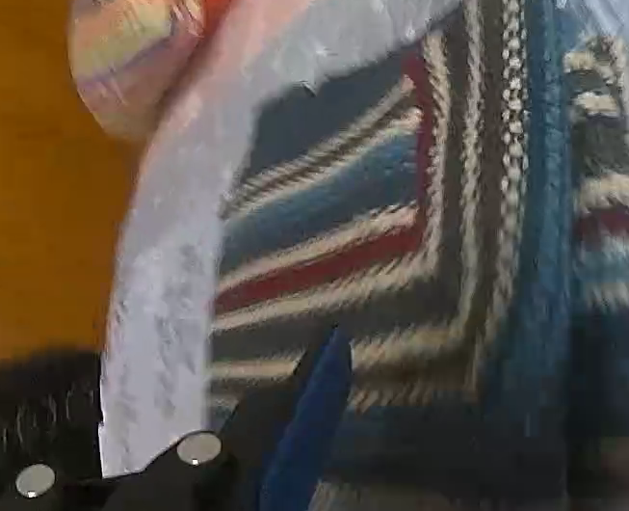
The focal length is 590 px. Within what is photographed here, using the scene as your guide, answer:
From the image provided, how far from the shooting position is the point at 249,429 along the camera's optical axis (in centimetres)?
9.2

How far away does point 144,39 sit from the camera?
73.2cm

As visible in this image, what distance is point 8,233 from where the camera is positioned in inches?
78.77

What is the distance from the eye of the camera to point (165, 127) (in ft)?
3.27

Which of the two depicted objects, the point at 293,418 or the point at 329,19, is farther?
the point at 329,19

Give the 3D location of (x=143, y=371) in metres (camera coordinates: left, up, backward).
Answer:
(0.236, -0.155, -0.763)

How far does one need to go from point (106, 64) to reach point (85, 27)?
0.265 feet

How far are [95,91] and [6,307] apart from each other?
4.458 ft

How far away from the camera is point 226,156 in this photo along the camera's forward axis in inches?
23.91

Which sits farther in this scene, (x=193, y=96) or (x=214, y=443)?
(x=193, y=96)

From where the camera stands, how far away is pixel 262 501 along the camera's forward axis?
7.9cm

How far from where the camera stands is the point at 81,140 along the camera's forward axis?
2.22 metres

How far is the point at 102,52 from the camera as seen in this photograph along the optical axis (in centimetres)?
82.1

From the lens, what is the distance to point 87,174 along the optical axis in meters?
2.21

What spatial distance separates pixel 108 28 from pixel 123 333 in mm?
460

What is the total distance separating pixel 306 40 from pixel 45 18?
7.323ft

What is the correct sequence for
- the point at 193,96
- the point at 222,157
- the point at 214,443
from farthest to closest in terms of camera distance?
the point at 193,96, the point at 222,157, the point at 214,443

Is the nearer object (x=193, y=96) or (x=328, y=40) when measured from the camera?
(x=328, y=40)

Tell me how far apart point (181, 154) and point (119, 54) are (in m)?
0.17

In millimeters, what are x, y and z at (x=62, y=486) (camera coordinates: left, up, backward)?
(42, -36, -82)

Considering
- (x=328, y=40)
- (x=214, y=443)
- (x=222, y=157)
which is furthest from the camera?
(x=222, y=157)

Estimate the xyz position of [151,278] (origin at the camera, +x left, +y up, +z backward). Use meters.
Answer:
(0.232, -0.035, -0.813)

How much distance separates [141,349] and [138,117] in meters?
0.41
